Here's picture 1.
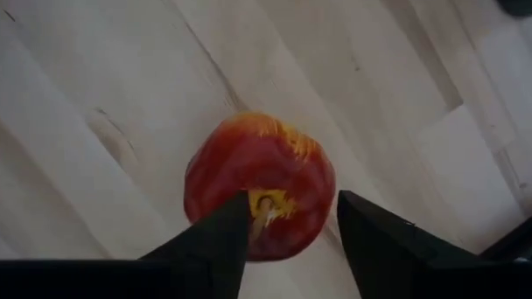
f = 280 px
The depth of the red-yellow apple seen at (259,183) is 121 millimeters.
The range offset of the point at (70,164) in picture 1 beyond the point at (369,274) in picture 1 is 111 millimeters.
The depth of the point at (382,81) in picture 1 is 205 millimeters.
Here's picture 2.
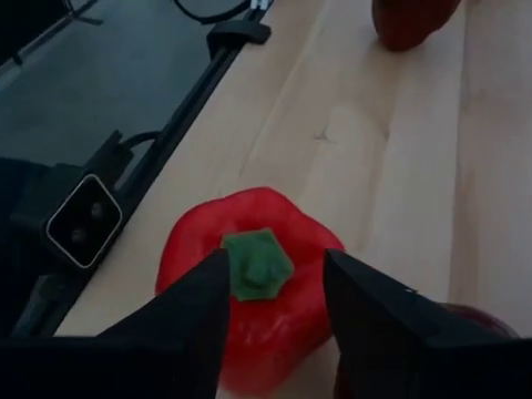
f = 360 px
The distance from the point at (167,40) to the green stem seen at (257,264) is 1862 millimeters.
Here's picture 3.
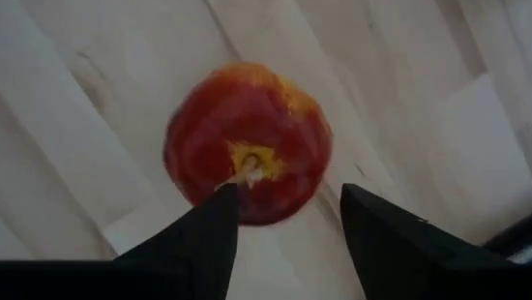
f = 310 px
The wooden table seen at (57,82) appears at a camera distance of 186 millimeters.
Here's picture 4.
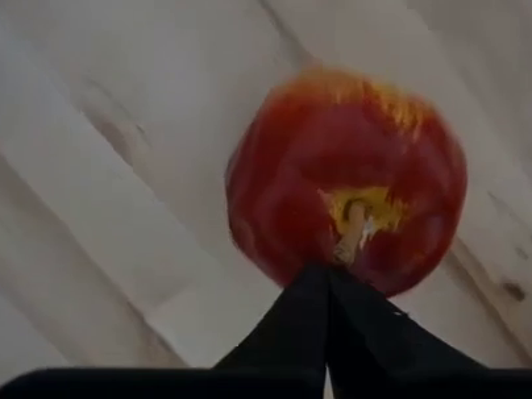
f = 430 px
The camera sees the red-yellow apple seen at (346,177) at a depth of 112 millimeters.
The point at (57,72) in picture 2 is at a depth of 1632 millimeters.
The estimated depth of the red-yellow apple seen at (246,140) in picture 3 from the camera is 122 millimeters.
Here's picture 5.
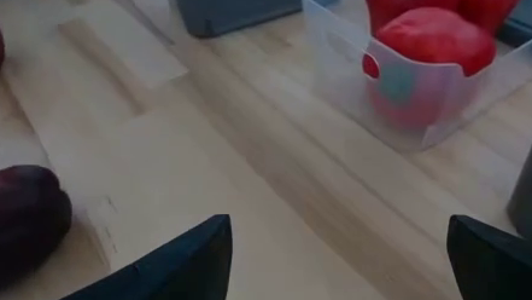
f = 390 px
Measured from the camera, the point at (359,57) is 269 millimeters away.
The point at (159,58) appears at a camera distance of 394 millimeters.
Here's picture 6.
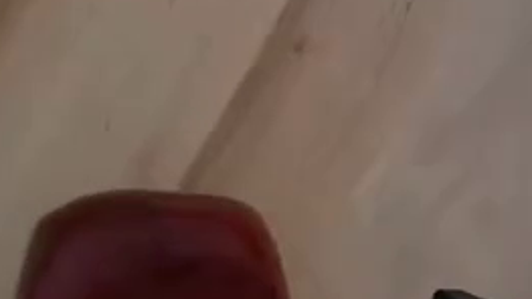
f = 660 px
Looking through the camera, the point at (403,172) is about 204 millimeters away.
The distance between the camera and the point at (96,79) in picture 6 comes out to 193 millimeters.
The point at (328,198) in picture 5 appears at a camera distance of 260 millimeters.
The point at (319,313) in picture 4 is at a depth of 76 millimeters.
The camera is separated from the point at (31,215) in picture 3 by 202 millimeters.
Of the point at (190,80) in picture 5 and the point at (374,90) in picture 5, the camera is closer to the point at (374,90) in picture 5.
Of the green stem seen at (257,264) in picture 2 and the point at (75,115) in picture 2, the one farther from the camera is the point at (75,115) in picture 2.
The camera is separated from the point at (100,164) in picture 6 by 190 millimeters.
